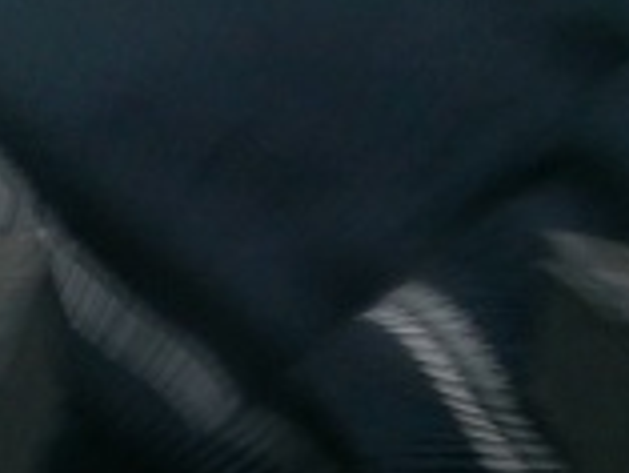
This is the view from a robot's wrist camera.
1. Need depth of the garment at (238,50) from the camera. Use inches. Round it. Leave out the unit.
8
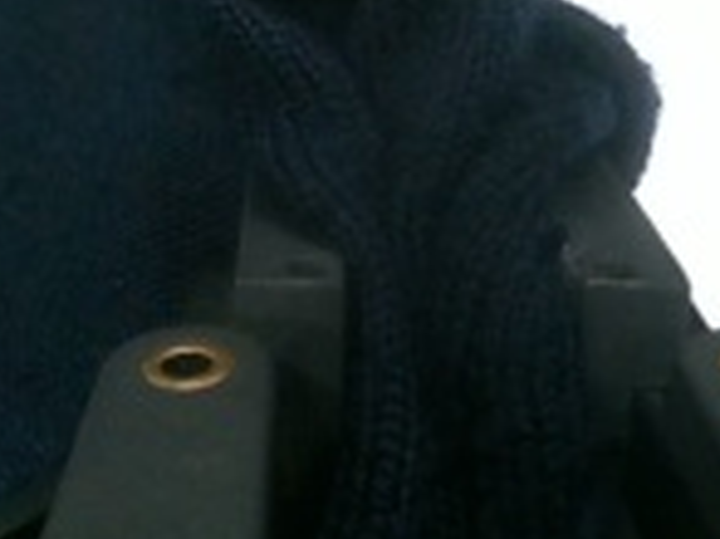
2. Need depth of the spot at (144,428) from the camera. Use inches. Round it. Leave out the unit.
3
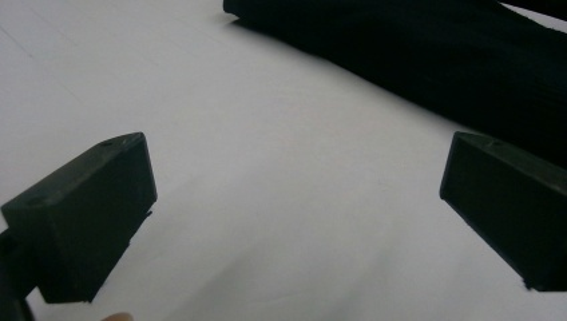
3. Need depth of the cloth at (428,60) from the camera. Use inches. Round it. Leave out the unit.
8
